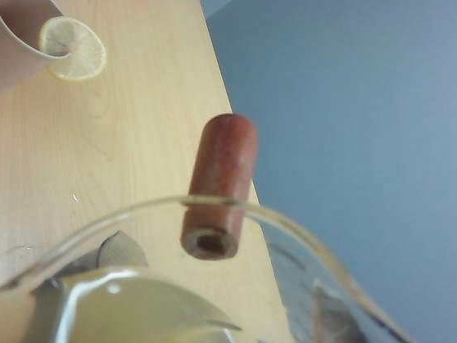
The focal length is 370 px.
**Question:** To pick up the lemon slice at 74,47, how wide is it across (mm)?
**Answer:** 57 mm

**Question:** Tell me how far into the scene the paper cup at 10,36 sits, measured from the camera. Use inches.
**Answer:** 11.0 in

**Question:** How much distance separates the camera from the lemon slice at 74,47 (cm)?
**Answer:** 33.0 cm

